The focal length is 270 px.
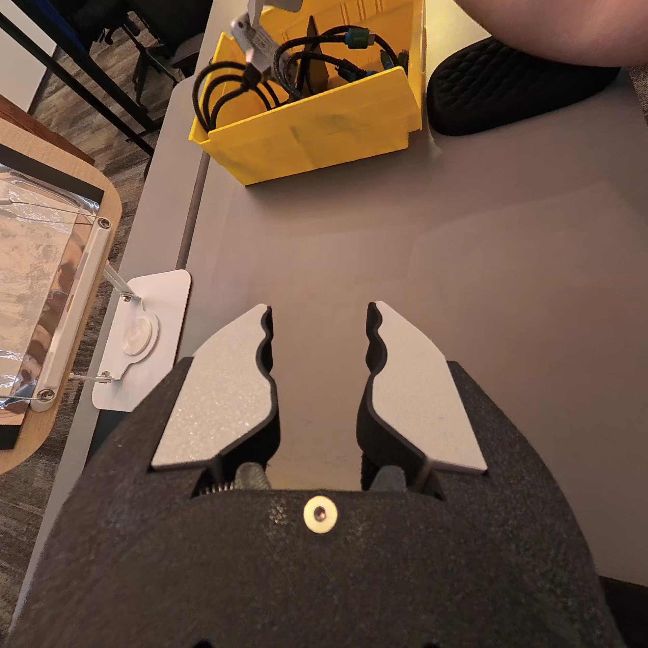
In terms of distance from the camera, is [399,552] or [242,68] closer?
[399,552]

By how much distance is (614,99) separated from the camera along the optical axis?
0.912 feet

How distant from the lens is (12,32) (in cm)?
118.2

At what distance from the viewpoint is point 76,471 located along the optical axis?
0.409 metres

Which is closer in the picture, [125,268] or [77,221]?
[77,221]

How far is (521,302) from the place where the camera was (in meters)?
0.257

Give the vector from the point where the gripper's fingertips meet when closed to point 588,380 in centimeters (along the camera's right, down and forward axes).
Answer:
(21.8, 5.5, 7.9)

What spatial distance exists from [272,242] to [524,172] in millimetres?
312

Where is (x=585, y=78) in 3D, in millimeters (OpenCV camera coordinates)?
(267, -251, 278)

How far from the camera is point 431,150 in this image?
1.122 ft

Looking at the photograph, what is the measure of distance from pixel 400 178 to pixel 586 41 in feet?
0.618

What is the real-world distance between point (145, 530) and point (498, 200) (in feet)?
1.214

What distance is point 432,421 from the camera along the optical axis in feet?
0.234

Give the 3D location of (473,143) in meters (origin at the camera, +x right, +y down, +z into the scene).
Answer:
(0.177, -0.215, 0.324)

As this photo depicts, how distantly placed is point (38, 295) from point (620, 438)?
0.528 m

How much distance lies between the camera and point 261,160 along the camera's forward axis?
38.9 centimetres

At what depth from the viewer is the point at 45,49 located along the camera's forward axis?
11.804 ft

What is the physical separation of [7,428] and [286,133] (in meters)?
0.420

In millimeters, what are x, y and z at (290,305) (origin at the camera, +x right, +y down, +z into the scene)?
(-44, -24, 354)

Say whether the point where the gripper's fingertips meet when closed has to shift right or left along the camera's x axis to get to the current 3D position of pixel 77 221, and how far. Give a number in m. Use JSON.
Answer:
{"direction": "left", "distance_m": 0.273}

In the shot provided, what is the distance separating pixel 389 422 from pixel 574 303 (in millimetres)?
271

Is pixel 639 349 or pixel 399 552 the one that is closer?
pixel 399 552

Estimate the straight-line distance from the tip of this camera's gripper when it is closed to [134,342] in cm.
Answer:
41.3

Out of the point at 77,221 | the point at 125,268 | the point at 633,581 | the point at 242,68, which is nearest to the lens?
the point at 633,581

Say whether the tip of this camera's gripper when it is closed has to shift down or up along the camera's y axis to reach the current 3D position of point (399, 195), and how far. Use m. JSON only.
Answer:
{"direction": "up", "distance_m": 0.153}

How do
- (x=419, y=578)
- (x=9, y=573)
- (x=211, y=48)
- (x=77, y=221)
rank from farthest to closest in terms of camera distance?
(x=9, y=573) > (x=211, y=48) > (x=77, y=221) > (x=419, y=578)

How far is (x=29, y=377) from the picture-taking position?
0.258 meters
